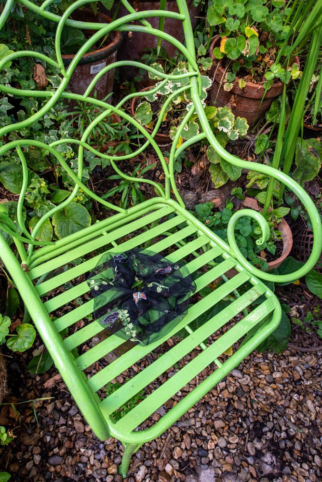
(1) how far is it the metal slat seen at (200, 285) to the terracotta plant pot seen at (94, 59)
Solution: 22.3 inches
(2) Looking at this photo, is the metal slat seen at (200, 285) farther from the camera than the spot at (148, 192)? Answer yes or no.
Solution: no
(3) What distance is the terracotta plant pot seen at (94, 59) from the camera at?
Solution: 34.7 inches
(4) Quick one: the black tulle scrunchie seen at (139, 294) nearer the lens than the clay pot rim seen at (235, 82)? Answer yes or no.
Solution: yes
